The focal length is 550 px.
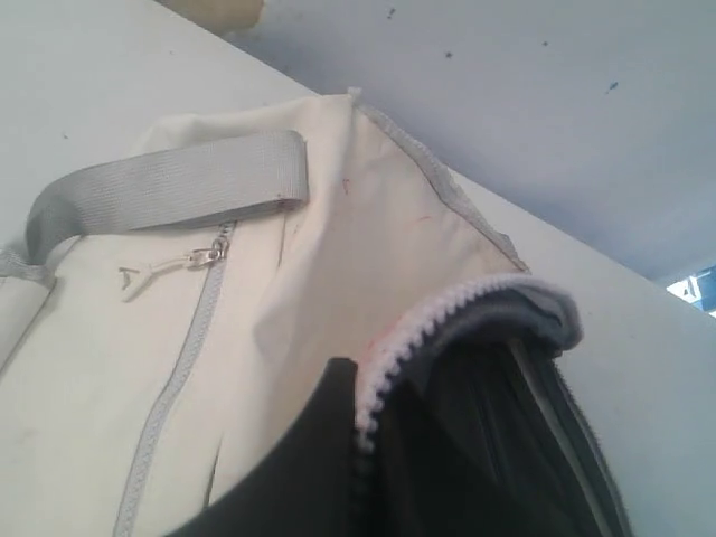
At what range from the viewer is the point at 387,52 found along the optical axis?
522 mm

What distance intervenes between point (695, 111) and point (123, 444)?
1.965ft

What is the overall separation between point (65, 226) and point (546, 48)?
0.430m

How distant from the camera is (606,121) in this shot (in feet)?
1.931

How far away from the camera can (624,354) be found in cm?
65.4

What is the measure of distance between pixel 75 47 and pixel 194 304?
204 millimetres

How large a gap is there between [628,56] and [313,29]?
294 mm

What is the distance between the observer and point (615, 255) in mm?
815

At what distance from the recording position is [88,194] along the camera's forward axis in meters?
0.335

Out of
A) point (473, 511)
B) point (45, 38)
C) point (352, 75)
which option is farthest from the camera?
point (352, 75)

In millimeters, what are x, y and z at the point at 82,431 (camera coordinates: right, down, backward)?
(-140, 96, -285)

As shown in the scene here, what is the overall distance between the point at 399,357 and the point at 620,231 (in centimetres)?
74.6

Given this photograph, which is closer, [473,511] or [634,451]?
[473,511]

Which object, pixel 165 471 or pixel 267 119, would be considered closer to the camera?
pixel 165 471

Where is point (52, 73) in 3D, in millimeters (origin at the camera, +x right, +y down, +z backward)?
(-201, -113, -368)

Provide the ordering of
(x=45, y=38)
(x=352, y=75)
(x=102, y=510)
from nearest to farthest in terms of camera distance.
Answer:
(x=102, y=510), (x=45, y=38), (x=352, y=75)

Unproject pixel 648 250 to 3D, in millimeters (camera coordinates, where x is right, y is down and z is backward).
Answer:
(420, 9, -800)

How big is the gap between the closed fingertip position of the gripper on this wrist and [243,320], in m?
0.237

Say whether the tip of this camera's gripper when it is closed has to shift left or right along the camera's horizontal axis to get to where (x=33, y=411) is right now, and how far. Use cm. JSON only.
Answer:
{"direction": "left", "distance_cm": 16.3}

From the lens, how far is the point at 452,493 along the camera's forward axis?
0.069 m

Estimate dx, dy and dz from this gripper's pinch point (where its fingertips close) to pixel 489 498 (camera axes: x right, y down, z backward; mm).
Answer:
(15, 0, 51)

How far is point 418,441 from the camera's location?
82mm

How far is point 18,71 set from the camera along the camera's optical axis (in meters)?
0.355

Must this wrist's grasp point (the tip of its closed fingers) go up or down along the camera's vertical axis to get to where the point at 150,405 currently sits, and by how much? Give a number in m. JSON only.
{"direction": "down", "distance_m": 0.058}

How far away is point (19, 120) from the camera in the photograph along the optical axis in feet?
1.117

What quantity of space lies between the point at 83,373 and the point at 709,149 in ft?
2.140

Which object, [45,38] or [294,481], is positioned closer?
[294,481]
